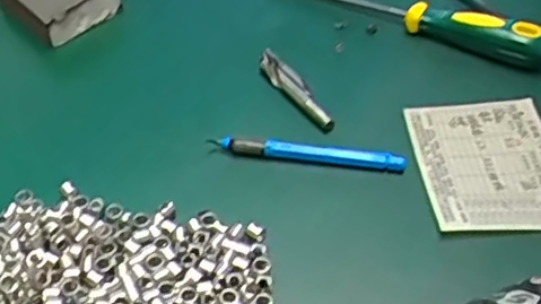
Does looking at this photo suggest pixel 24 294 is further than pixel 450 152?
No

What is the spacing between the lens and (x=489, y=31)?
54.4 centimetres

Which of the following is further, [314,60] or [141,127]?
[314,60]

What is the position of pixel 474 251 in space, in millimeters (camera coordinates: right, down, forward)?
(123, 60, 436)

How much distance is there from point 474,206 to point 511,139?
2.67 inches

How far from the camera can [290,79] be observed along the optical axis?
0.51m

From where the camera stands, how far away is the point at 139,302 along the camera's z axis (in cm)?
38.5

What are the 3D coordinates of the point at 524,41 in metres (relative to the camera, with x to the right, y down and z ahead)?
(0.187, -0.081, 0.530)

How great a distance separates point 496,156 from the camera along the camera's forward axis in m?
0.47

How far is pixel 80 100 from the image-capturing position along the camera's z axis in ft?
1.64

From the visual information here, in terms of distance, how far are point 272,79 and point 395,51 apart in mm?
106

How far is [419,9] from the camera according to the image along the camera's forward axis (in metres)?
0.56

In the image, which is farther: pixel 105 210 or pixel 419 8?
pixel 419 8

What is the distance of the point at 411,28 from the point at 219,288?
28.1 centimetres

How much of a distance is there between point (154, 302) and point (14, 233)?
96 mm

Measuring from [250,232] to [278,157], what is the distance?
0.07 meters

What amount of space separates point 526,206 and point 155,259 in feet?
0.75

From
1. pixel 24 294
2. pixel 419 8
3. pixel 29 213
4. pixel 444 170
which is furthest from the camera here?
pixel 419 8

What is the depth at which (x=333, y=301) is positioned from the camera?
48.7cm

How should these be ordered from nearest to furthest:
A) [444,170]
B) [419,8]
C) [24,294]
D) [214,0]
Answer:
[24,294], [444,170], [419,8], [214,0]

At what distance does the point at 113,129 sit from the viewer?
1.605ft

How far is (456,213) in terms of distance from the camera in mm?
436

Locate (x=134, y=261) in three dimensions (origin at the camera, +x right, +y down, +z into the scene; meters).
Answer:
(-0.076, 0.061, 0.403)
